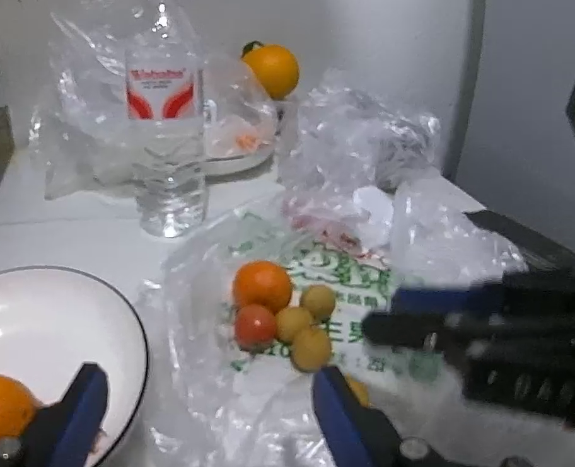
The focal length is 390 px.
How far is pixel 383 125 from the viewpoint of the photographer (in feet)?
1.081

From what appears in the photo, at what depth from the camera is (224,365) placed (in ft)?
0.712

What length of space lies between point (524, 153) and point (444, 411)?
522 mm

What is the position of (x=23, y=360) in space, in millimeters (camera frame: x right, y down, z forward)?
(-163, 78, 191)

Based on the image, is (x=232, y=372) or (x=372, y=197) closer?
(x=232, y=372)

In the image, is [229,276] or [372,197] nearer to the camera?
[229,276]

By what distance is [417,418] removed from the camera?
0.208 m

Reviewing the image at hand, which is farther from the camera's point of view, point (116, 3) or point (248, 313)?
point (116, 3)

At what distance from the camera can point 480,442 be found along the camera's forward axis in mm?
194

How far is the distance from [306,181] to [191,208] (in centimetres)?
10.6

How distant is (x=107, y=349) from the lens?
0.672 feet

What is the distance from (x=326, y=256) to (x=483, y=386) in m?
0.238

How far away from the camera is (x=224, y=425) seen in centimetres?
18.3

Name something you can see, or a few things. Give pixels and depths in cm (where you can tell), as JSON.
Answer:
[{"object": "white plate", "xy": [84, 303], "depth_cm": 22.1}, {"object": "water bottle", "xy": [166, 114]}, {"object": "bag among crumpled clear bags", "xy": [361, 133]}, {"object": "printed plastic bag", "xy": [342, 271], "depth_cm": 32.4}]

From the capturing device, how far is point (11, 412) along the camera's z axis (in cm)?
12.4

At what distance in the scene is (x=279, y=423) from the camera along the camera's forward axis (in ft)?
0.636

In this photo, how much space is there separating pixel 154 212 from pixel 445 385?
27.1 centimetres

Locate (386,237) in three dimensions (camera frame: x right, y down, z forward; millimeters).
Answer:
(90, 2, 345)
